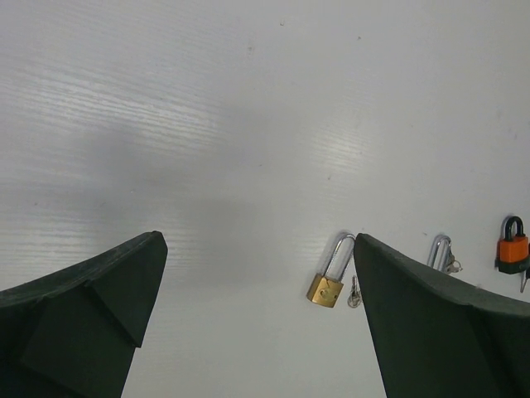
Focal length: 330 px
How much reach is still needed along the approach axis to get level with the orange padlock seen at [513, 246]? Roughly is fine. 14 cm
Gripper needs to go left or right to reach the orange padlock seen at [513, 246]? Right
